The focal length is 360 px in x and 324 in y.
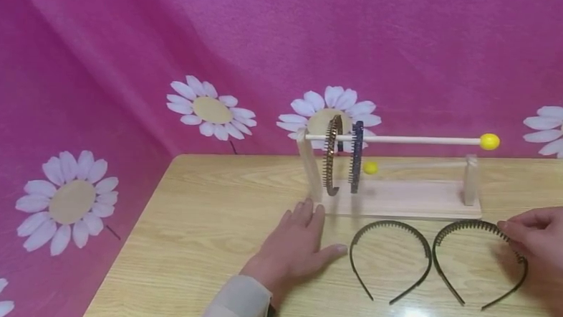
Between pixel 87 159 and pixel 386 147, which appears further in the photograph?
pixel 386 147

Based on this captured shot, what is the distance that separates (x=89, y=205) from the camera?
0.610 m

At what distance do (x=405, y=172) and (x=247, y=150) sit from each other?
0.331 meters

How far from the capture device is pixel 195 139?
78.4 centimetres

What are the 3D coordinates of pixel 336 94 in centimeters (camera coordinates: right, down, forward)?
(9.2, -11.9, 58.9)

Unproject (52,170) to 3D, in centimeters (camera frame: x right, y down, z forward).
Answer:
(-33.3, 1.9, 52.7)

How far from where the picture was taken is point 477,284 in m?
0.503

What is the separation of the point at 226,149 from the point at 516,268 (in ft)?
1.867

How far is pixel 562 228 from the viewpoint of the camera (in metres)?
0.391

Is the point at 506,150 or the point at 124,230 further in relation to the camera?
the point at 124,230

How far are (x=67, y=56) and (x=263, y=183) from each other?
42.0cm

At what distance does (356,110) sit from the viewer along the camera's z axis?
0.607m

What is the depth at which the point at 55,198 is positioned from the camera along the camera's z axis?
0.541 meters

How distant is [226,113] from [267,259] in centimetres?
31.9

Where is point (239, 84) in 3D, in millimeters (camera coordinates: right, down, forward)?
(-69, -136, 586)

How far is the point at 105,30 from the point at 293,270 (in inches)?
19.48

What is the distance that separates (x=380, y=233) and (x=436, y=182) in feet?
0.476

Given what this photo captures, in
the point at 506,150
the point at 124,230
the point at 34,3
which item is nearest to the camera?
the point at 34,3

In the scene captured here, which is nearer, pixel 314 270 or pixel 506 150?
pixel 314 270

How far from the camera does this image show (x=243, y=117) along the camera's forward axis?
677 millimetres

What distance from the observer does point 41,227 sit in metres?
0.528

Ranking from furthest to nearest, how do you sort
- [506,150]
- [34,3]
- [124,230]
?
[124,230], [506,150], [34,3]

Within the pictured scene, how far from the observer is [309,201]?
0.651m
